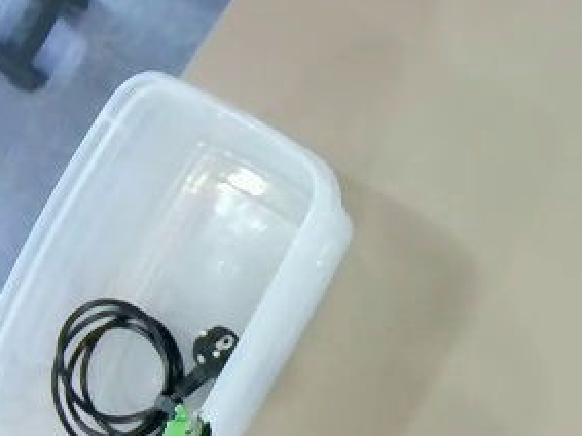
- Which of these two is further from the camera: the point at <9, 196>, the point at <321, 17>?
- The point at <9, 196> is further.
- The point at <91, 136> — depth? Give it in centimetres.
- Maybe 57.5 cm.
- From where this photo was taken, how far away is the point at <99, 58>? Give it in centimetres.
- Somewhere near 196.5 cm.
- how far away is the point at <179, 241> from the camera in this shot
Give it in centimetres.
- Around 64.4 cm.
